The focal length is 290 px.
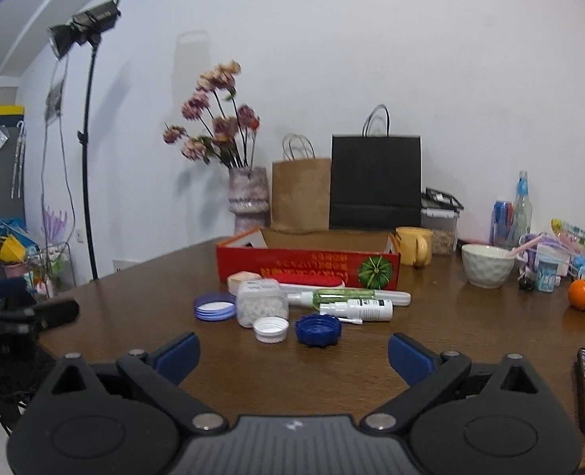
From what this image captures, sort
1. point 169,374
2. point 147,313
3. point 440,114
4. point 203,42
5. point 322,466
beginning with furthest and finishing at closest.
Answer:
1. point 203,42
2. point 440,114
3. point 147,313
4. point 169,374
5. point 322,466

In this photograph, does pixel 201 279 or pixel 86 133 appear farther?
pixel 86 133

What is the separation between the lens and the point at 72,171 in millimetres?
1423

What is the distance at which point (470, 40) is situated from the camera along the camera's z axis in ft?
2.16

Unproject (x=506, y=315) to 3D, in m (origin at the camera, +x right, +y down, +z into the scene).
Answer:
(0.329, 0.111, 0.354)

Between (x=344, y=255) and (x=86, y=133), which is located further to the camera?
(x=86, y=133)

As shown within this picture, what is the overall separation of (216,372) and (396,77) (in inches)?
35.94

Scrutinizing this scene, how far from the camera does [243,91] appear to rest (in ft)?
3.17

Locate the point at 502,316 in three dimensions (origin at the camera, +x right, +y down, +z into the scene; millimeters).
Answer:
(318, 112, 351)

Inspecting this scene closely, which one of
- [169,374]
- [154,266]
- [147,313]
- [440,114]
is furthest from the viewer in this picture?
[440,114]

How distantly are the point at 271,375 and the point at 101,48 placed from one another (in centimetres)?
195.5

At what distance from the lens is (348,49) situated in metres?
0.81

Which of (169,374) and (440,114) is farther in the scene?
(440,114)

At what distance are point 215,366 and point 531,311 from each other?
48.3cm

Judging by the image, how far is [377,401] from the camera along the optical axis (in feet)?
0.71

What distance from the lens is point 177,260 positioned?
2.370ft

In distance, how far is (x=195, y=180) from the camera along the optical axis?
43.42 inches

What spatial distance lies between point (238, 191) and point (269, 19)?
683mm

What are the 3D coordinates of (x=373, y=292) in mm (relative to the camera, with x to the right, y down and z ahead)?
(115, 77, 402)

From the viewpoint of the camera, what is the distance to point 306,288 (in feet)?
1.44

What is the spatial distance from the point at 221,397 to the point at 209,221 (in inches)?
37.19

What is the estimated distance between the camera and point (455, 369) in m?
0.07

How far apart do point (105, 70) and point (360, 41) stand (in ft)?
4.47
